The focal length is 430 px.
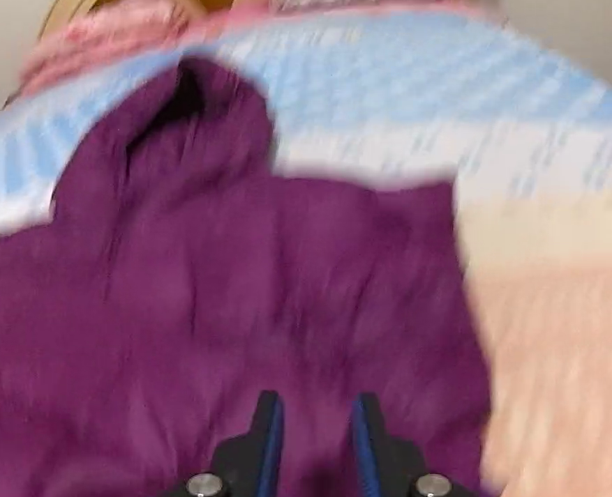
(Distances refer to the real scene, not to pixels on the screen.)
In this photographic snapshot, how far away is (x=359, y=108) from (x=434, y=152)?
129 millimetres

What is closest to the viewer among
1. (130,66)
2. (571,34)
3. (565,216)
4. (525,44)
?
(565,216)

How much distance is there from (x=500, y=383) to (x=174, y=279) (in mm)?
182

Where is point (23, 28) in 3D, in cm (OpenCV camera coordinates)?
(-121.8, -100.5, 138.8)

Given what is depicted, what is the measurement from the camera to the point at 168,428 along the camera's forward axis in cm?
15.7

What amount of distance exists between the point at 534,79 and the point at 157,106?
47.9cm

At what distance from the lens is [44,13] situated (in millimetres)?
1361

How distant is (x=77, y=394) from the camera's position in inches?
6.86

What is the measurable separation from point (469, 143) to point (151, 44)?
1059 millimetres

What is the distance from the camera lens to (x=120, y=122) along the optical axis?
39.1 cm

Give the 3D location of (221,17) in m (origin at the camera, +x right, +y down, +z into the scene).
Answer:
(-0.282, -0.787, 1.281)

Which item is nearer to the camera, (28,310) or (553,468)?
(553,468)

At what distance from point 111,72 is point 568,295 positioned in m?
1.055

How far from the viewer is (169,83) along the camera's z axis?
1.324 ft

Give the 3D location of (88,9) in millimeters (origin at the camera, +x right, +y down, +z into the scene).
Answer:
(-859, -984, 1362)

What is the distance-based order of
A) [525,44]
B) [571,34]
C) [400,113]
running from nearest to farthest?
1. [400,113]
2. [525,44]
3. [571,34]

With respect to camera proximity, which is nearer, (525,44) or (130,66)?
(525,44)

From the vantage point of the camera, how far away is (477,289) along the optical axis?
23.6 centimetres

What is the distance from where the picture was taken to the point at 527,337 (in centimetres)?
20.2

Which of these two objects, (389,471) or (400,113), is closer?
(389,471)

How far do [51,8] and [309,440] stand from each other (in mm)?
1931

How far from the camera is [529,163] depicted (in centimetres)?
32.8

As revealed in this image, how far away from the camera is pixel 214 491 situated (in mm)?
69
